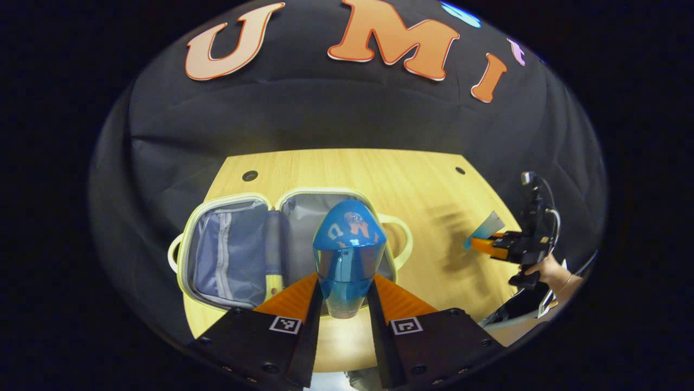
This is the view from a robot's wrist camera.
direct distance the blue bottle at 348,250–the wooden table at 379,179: 492 millimeters
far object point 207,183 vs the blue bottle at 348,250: point 207,183
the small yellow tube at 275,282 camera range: 241 millimeters
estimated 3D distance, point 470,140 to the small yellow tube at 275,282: 979 millimeters
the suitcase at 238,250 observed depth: 299 millimeters
